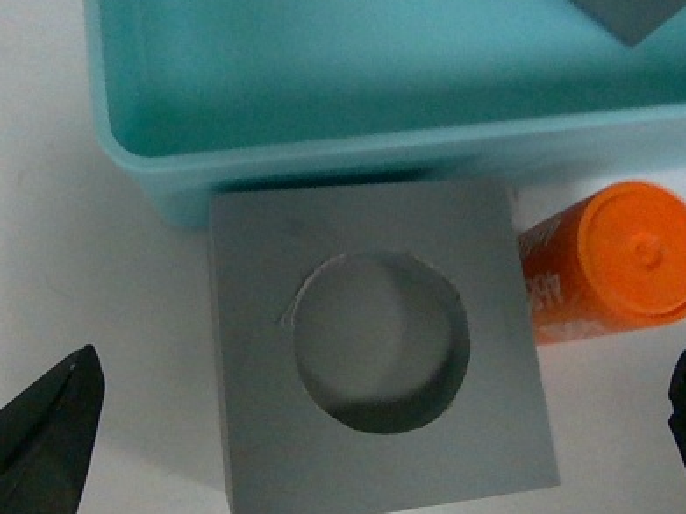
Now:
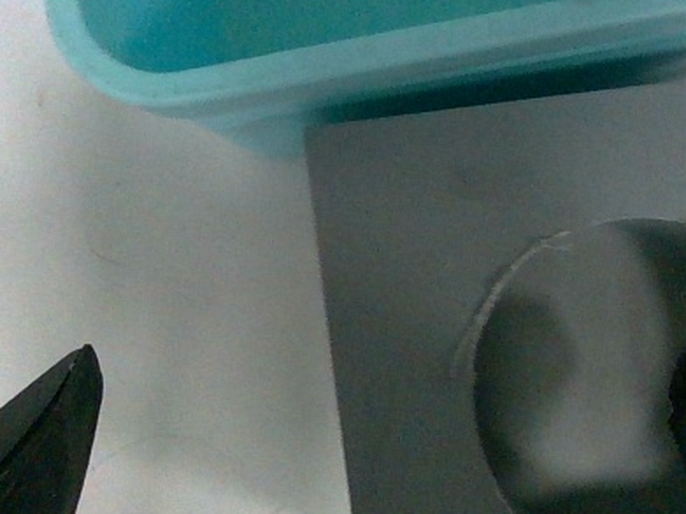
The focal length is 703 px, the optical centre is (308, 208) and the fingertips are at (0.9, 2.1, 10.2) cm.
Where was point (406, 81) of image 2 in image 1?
[265, 172]
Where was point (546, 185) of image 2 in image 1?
[335, 230]
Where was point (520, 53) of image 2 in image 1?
[330, 161]
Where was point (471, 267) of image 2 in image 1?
[294, 271]
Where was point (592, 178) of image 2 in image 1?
[358, 227]
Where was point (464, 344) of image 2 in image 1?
[288, 311]
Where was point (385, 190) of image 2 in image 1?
[251, 229]
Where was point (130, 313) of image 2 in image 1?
[74, 330]
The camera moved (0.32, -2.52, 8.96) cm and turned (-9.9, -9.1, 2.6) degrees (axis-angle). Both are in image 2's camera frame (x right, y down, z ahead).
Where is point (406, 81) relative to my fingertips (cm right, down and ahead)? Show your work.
Same point in image 1: (265, 172)
Lens distortion: small
Corrected for the turn = (265, 172) rotated by (9.9, 9.1, -2.6) degrees = (373, 47)
Parallax in y = 47 - 81 = -34 px
Pixels from centre = 47 - 208 = -161 px
Depth = (focal length * move down - pixels from centre * move ahead) / parallax = (703 * (-2.52) - (-161) * 8.96) / (-34) = (-1771.56 - (-1442.56)) / (-34) = -329 / (-34) = 9.7 cm
Right of the camera = (x - centre x) * depth / focal length = (406 - 308) * 9.7 / 703 = 1.4 cm
Down from the camera = (y - centre y) * depth / focal length = (81 - 208) * 9.7 / 703 = -1.8 cm
From the fingertips = (right, down, depth) - fingertips = (1.4, -1.8, 9.7) - (0.9, 2.1, 10.2) = (0.5, -3.9, -0.5) cm
Is that point where the fingertips would close? no
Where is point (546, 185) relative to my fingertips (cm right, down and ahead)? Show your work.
Same point in image 1: (335, 230)
Lens distortion: small
Corrected for the turn = (335, 230) rotated by (9.9, 9.1, -2.6) degrees = (448, 103)
Parallax in x = 448 - 546 = -98 px
Pixels from centre = 448 - 308 = 140 px
Depth = (focal length * move right - pixels from centre * move ahead) / parallax = (703 * 0.32 - 140 * 8.96) / (-98) = (224.96 - 1254.4) / (-98) = -1029.44 / (-98) = 10.5 cm
Right of the camera = (x - centre x) * depth / focal length = (546 - 308) * 10.5 / 703 = 3.6 cm
Down from the camera = (y - centre y) * depth / focal length = (185 - 208) * 10.5 / 703 = -0.3 cm
From the fingertips = (right, down, depth) - fingertips = (3.6, -0.3, 10.5) - (0.9, 2.1, 10.2) = (2.7, -2.4, 0.3) cm
Is that point where the fingertips would close? no
